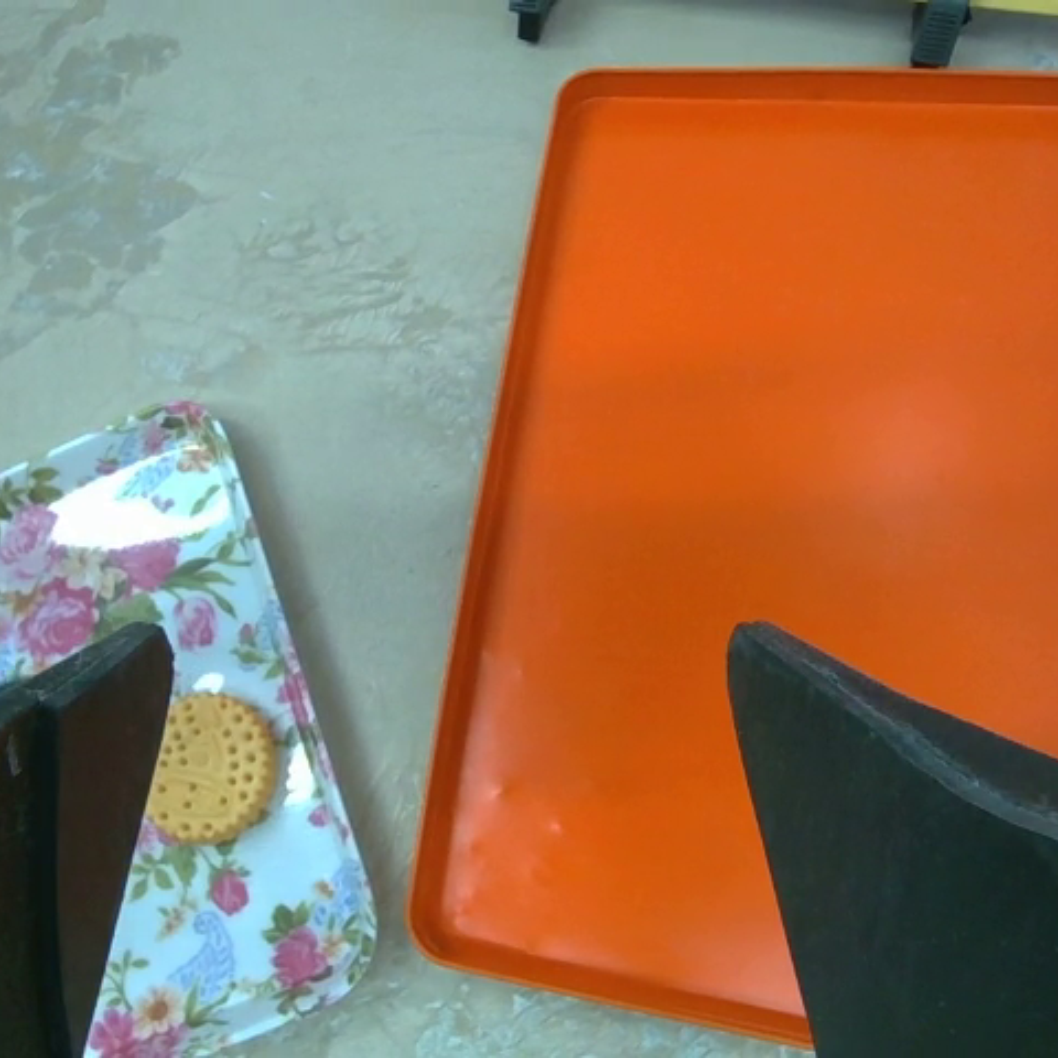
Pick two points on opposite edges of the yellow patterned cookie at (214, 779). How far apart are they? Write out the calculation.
Real size ≈ 4.6 cm
Edges: (200, 844), (233, 700)
Size in pixels = √((233 − 200)² + (844 − 700)²) = 148 px
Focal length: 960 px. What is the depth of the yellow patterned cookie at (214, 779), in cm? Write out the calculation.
Depth = focal length × real size / size in pixels = 960 × 4.6 / 148 = 29.8 cm
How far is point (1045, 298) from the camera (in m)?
0.315
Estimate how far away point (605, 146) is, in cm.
36.4
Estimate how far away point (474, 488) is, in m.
0.333
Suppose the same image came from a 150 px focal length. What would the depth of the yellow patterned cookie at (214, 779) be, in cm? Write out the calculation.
Depth = focal length × real size / size in pixels = 150 × 4.6 / 148 = 4.7 cm
